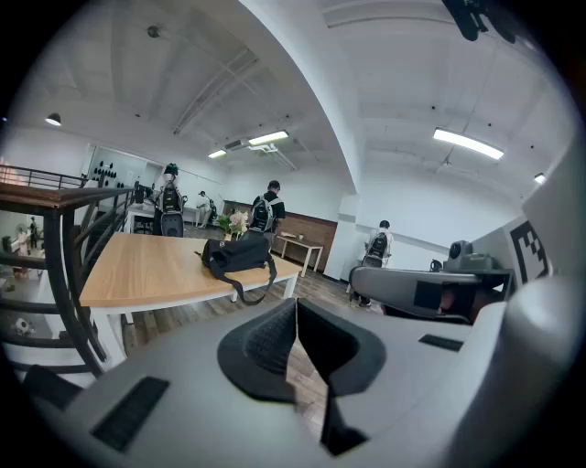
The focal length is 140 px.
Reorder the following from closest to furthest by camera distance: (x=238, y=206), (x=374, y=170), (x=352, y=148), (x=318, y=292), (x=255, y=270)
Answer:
1. (x=255, y=270)
2. (x=352, y=148)
3. (x=318, y=292)
4. (x=374, y=170)
5. (x=238, y=206)

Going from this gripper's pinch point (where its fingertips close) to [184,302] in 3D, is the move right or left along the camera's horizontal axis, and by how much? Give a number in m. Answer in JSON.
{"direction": "left", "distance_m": 0.403}

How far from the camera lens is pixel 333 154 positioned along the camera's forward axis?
167.8 centimetres

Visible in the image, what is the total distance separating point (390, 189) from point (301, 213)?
2335mm

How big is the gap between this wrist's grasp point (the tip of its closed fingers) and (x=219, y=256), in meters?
0.62

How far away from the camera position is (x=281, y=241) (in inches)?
162.55

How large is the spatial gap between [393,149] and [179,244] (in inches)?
150.69

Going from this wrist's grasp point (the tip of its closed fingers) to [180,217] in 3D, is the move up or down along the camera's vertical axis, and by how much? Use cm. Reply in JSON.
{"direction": "up", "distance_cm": 27.2}

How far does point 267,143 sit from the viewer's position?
307.1 centimetres

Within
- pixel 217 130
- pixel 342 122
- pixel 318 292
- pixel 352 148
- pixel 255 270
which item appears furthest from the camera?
pixel 217 130

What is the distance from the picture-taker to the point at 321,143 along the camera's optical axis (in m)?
3.05

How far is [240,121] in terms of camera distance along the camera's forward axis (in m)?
2.96

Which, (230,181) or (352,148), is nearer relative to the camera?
(352,148)

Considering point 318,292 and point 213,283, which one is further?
point 318,292

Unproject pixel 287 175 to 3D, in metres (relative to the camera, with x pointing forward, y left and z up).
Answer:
(4.165, 0.177, 1.837)

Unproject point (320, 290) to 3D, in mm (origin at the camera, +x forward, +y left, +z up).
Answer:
(2497, -503, -1094)

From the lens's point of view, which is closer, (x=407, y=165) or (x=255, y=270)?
(x=255, y=270)

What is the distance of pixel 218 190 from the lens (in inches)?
228.08

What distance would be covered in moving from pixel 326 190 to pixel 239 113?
9.918ft

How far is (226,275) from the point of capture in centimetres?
62.0

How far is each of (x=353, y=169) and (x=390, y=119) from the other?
3.883 feet

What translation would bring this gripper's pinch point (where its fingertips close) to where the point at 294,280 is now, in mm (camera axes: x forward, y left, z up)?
(943, 2, -319)

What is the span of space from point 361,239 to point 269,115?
3568mm

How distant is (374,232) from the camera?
2265 millimetres

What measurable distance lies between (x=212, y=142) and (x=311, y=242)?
5148 millimetres

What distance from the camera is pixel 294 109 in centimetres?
225.4

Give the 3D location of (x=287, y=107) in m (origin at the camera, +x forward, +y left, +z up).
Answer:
(2.253, 0.133, 2.586)
